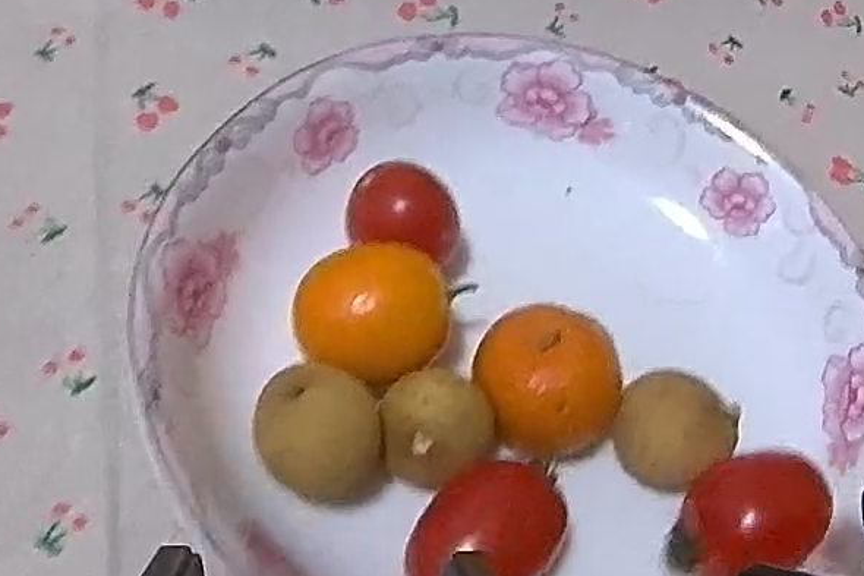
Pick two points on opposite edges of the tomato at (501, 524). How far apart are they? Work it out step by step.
Physical size ≈ 3.3 cm
Opposite edges: (409, 540), (567, 514)
Apparent size = √((567 − 409)² + (540 − 514)²) = 160 px
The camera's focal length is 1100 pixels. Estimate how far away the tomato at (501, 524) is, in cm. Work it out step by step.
Depth = focal length × physical size / apparent size = 1100 × 3.3 / 160 = 22.7 cm
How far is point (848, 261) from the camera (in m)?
0.262
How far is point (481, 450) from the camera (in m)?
0.230
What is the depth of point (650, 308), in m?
0.279
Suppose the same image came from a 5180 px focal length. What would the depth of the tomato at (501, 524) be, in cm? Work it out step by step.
Depth = focal length × physical size / apparent size = 5180 × 3.3 / 160 = 106.8 cm
